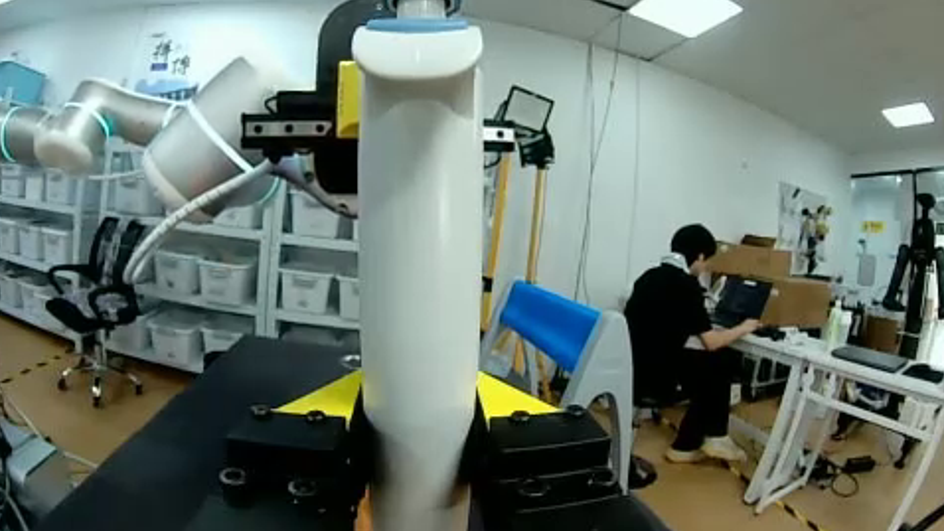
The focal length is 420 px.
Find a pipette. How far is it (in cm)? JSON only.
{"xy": [421, 314], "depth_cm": 7.1}
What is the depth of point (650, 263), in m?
2.896
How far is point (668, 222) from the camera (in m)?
2.922
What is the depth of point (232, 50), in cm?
260.4
